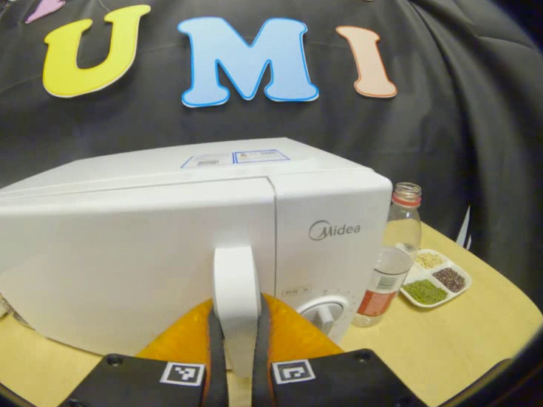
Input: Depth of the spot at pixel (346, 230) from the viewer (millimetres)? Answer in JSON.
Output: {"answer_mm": 139}
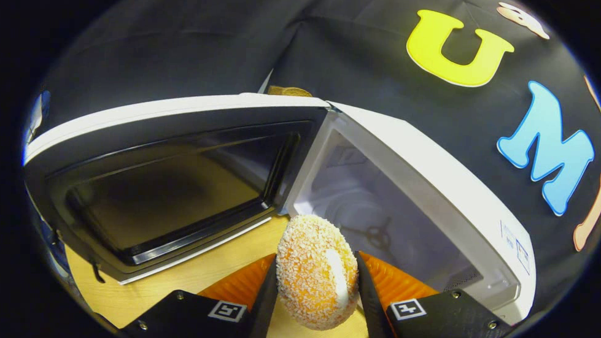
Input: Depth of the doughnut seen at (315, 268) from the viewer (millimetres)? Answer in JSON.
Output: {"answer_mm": 105}
